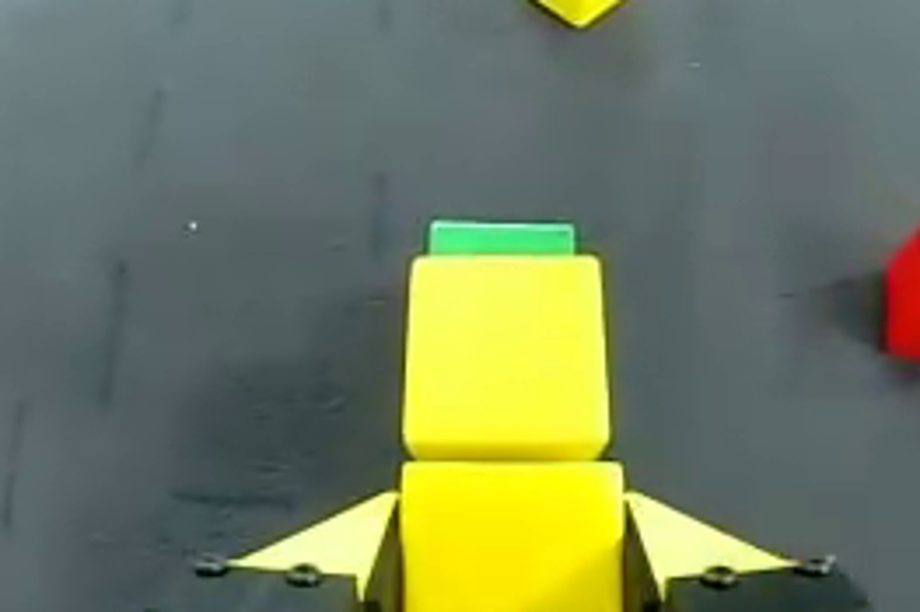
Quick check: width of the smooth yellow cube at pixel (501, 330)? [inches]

I'd say 1.1 in.

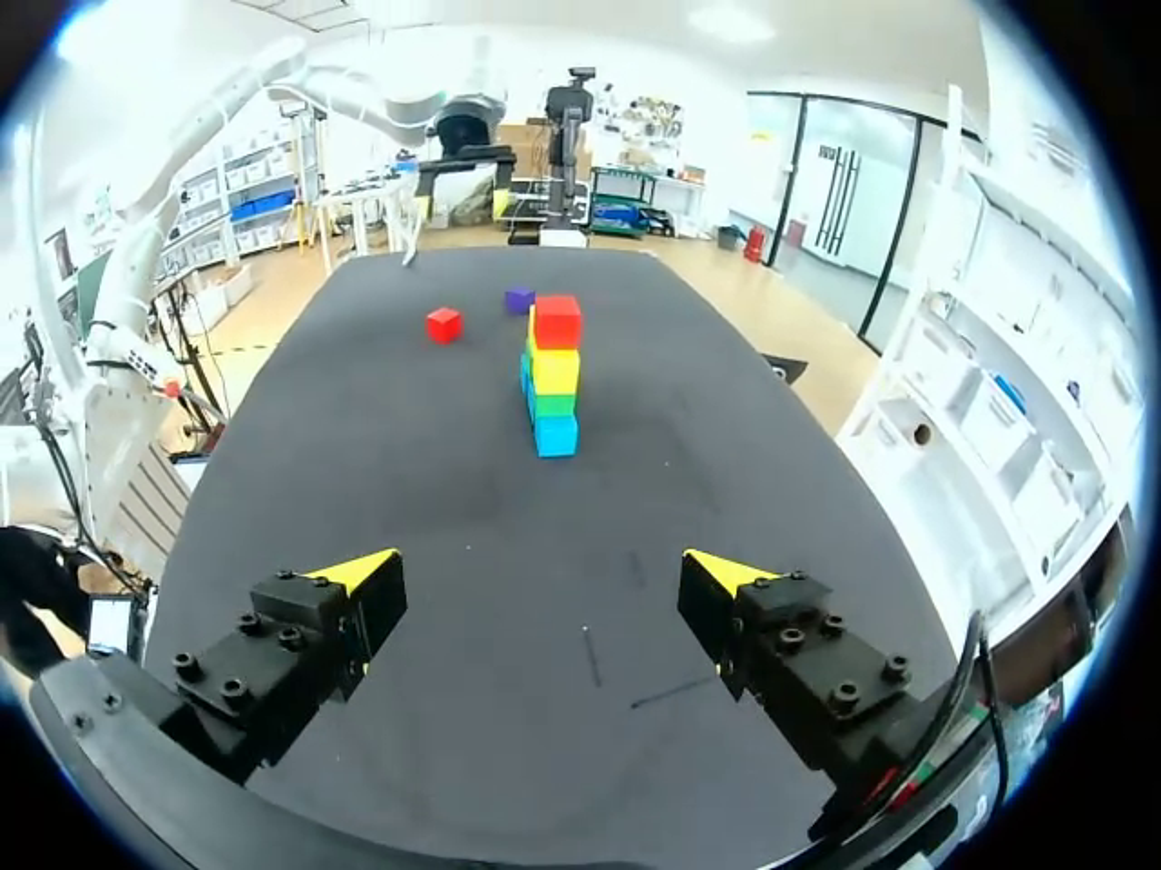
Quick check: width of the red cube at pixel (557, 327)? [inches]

I'd say 1.3 in.

